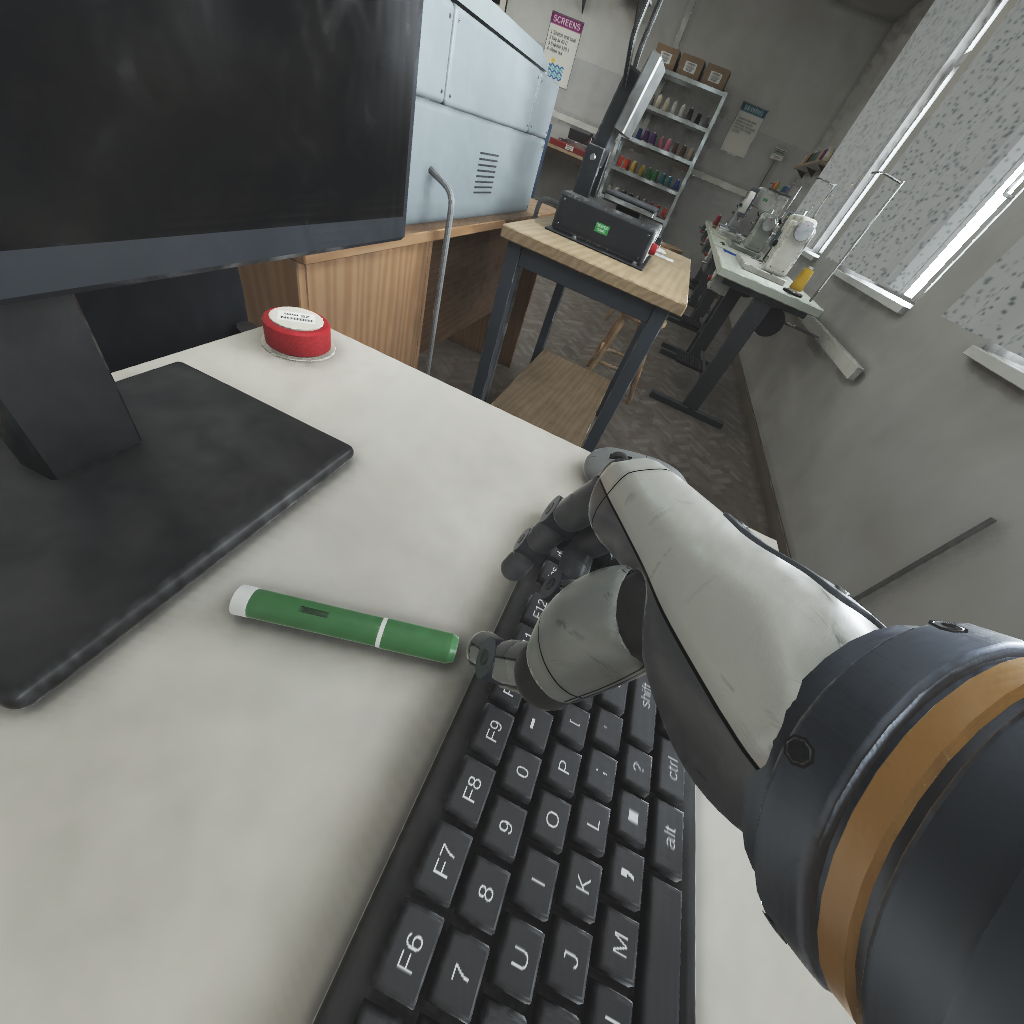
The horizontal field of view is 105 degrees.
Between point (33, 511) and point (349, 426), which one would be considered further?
point (349, 426)

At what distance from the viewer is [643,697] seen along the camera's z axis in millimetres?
228

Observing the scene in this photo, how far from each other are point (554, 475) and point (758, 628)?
322 millimetres

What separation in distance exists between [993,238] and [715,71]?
4843 mm

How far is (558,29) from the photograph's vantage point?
4684 mm

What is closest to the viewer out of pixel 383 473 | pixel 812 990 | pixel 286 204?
pixel 812 990

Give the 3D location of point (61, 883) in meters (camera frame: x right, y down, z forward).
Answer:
(-0.160, 0.132, 0.138)

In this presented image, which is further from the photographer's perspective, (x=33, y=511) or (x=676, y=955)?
(x=33, y=511)

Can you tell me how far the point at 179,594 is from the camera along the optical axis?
0.699ft

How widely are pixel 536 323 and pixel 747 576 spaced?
3.10 m

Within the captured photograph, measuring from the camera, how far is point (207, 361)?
0.35m

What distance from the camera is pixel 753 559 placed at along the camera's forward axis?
81 mm

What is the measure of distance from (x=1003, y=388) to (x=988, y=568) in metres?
0.57

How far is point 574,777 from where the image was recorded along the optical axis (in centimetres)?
18.7

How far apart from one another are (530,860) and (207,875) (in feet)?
0.41

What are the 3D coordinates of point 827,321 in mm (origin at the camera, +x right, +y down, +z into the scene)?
(1858, -1122, 2290)

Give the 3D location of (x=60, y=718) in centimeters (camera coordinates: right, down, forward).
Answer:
(-19.3, 8.8, 16.7)

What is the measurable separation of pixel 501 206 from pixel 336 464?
129.6 centimetres

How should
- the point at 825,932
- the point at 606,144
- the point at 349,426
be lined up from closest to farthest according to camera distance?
the point at 825,932
the point at 349,426
the point at 606,144

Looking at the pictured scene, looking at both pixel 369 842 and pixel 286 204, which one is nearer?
pixel 369 842

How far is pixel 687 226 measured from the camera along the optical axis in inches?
211.00

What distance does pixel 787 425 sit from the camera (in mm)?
2163

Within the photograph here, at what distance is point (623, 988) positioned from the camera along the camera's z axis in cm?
15.0
